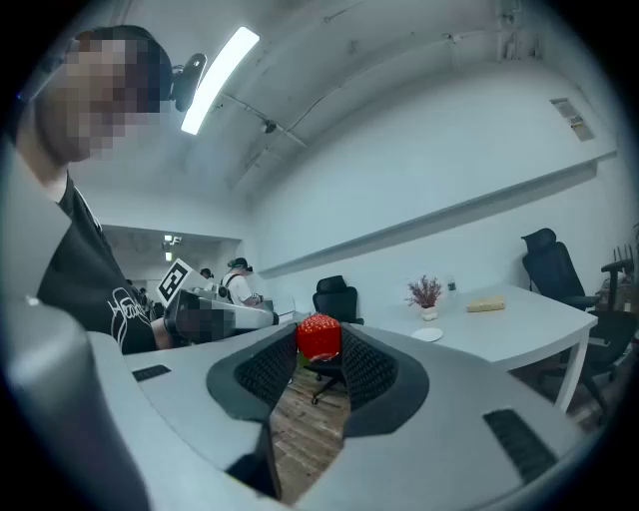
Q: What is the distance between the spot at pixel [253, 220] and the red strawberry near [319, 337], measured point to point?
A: 10.2 feet
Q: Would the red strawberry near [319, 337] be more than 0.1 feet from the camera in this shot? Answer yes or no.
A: yes
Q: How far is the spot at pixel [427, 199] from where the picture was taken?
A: 3.5 feet
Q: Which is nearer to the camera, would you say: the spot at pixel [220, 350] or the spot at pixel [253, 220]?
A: the spot at pixel [220, 350]
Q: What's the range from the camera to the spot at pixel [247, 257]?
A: 8.7 feet
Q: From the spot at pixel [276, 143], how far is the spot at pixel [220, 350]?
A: 8.5 feet
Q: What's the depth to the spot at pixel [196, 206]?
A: 6.9 feet
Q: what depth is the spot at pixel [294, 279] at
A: 7.3 feet
